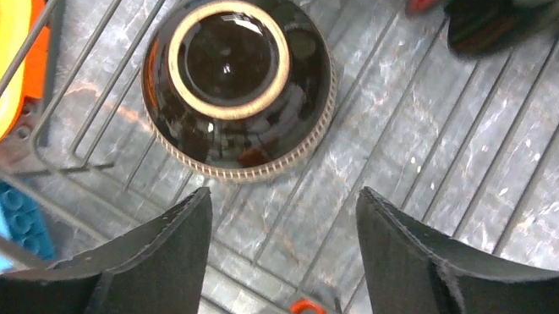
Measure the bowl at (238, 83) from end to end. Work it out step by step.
Real size ≈ 9.5 cm
Opposite edges: (186, 0), (290, 167)
Apparent size = sqrt((290 - 186)^2 + (167 - 0)^2) = 197 px
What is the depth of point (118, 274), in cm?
6.6
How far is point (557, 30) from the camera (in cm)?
23.3
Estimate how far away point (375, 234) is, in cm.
11.4
